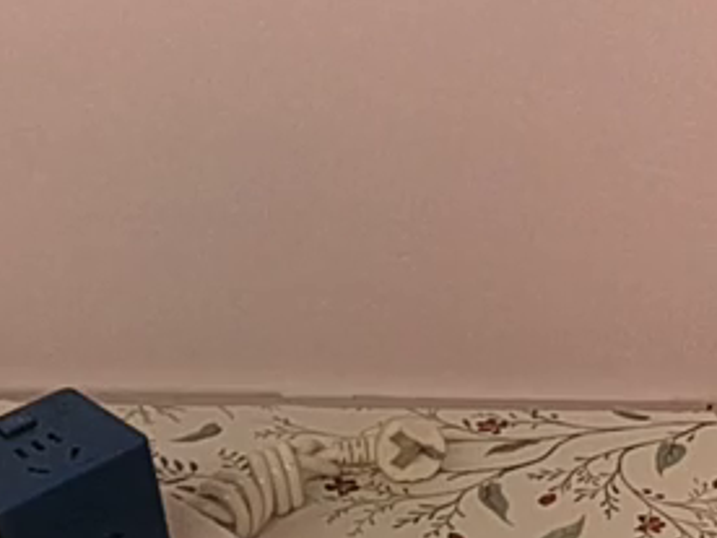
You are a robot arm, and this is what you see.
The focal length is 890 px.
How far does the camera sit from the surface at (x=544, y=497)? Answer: around 38.6 centimetres
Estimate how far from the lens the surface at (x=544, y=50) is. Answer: around 44.4 centimetres
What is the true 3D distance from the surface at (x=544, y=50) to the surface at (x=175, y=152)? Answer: around 20.3 centimetres
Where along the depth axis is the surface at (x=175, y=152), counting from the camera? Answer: around 47.8 centimetres
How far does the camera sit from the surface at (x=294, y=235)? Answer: around 48.8 centimetres
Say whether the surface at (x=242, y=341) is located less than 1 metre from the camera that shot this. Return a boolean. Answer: true
